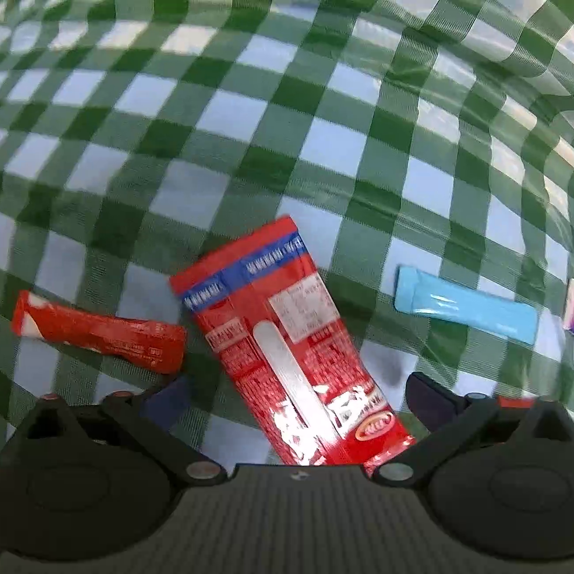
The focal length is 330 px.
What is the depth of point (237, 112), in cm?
16.5
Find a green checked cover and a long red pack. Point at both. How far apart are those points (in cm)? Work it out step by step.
Green checked cover: pixel (486, 146), depth ≈ 18.9 cm
Long red pack: pixel (258, 297), depth ≈ 14.7 cm
Gap in the image plane ≈ 18.5 cm
Depth gap = 18.9 − 14.7 = 4.2 cm
Straight-line distance = √(gap in the image plane² + depth gap²) = √(18.5² + 4.2²) = 19.0 cm
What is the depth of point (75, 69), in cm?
15.3
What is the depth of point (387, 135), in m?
0.178
